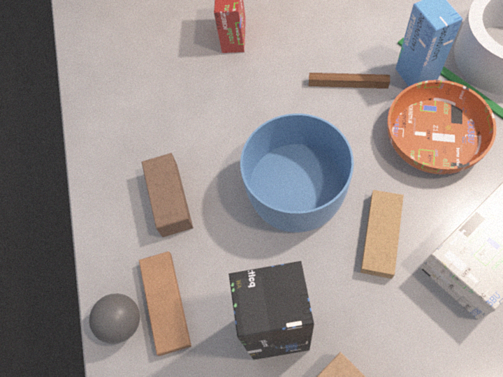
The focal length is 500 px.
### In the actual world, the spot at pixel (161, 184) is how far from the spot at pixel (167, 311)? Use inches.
4.4 inches

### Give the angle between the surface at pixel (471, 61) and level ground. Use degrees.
90 deg

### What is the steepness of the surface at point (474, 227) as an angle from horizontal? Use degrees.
0 deg

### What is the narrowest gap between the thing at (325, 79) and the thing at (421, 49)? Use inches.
0.6 inches

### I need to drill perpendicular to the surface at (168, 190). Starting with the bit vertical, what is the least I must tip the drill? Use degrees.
0 deg

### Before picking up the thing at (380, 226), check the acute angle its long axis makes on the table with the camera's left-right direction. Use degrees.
77 deg

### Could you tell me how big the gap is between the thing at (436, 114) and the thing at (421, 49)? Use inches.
0.2 inches

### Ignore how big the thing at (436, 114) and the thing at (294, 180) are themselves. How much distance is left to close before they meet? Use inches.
1.9 inches

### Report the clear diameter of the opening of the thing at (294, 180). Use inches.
3.5 inches

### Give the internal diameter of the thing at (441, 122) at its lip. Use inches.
3.5 inches

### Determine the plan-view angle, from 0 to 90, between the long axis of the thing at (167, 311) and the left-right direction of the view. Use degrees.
74 deg

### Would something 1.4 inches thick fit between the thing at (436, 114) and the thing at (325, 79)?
no

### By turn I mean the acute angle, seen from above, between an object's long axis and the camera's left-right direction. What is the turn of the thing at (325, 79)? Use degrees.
6 deg

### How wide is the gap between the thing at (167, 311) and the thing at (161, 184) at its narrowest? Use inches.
0.7 inches

